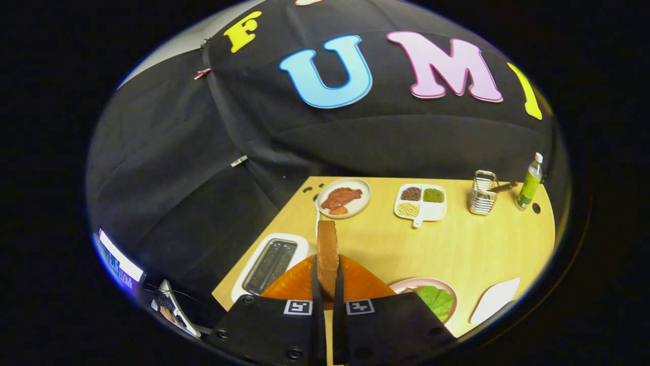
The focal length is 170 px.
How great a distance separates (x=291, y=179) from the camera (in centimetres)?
99.8

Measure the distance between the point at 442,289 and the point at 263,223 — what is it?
1.05 meters

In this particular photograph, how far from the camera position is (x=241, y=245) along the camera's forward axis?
88.2 cm

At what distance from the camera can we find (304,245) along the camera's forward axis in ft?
0.98

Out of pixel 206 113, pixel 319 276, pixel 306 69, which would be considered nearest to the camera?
pixel 319 276

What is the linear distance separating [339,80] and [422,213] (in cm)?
57.8

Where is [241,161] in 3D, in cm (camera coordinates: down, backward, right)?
(-19.3, -89.2, -53.4)

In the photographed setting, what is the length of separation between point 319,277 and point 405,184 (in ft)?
1.83

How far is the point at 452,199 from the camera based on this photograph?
0.45 metres

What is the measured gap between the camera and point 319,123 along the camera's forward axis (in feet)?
2.11

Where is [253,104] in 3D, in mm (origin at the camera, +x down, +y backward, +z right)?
(-497, -681, -393)

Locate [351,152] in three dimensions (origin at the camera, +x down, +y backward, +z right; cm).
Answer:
(-18.2, -69.2, 8.9)

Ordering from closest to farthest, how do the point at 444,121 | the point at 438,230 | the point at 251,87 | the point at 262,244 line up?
the point at 262,244 < the point at 438,230 < the point at 444,121 < the point at 251,87

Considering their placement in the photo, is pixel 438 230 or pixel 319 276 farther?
pixel 438 230

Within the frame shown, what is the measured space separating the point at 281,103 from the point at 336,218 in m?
0.61

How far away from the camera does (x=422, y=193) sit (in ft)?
1.65

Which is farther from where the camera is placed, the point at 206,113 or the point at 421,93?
the point at 206,113

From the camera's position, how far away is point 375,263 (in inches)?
14.80

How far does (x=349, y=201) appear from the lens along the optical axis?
1.975ft

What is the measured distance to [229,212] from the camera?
837mm

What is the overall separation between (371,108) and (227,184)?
0.85 metres

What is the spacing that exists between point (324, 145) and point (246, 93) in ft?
1.75

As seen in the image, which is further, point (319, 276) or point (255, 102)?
point (255, 102)
